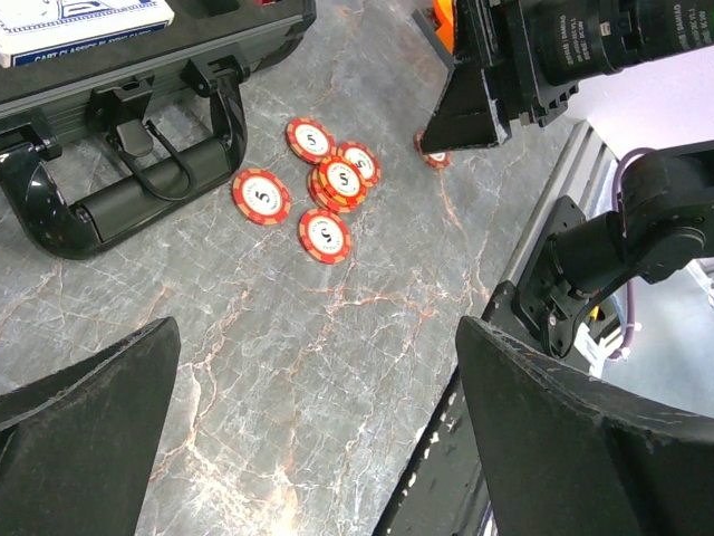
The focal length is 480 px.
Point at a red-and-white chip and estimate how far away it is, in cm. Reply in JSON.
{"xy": [261, 194], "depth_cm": 30.6}
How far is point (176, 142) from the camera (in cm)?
28.9
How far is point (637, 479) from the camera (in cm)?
6.4
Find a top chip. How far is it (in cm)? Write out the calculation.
Location: (310, 140)
Opposite edges: (291, 121), (325, 155)
Size in the image = sqrt((325 - 291)^2 + (155 - 121)^2) = 48 px
Real size ≈ 3.4 cm
Depth = focal length * real size / size in the image = 480 * 3.4 / 48 = 34.0 cm
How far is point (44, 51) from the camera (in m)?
0.203
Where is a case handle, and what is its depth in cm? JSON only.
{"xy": [74, 229], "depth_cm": 21.6}
